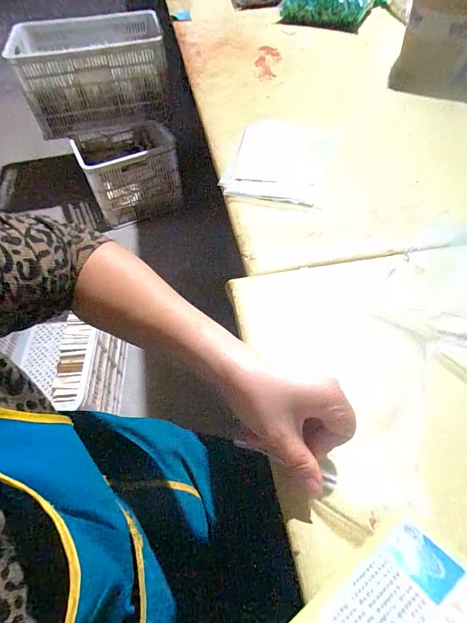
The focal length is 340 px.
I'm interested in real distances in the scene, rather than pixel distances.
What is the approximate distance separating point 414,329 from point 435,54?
754 mm

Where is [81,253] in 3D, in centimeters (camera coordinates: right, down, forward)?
(-14.2, -5.4, 31.6)

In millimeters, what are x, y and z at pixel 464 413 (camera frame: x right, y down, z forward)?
(229, 101, 334)

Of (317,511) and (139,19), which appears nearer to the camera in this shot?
(317,511)

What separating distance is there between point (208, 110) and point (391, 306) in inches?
23.67

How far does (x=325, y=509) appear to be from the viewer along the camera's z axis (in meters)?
0.281

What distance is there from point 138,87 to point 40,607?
1.691 metres

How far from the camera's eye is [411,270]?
1.428ft

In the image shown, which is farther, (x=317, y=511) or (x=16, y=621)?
(x=317, y=511)

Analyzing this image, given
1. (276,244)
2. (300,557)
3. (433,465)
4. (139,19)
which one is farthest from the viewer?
(139,19)

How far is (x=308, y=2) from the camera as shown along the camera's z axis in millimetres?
1047

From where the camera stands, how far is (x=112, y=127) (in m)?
1.585

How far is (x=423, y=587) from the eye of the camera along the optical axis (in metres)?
0.209

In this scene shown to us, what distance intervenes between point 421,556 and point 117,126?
183.2 cm

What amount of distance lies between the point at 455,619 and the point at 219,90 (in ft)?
3.022

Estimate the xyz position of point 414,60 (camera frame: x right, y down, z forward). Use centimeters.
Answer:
(42.6, -59.0, 79.2)

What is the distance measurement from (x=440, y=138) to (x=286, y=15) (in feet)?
2.535

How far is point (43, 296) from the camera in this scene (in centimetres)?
28.6

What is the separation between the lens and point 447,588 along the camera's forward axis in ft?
0.667

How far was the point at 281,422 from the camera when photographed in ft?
0.861

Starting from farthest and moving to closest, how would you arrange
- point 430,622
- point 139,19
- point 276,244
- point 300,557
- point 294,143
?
point 139,19, point 294,143, point 276,244, point 300,557, point 430,622

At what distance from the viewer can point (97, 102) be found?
57.45 inches

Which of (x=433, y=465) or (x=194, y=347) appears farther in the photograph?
(x=433, y=465)
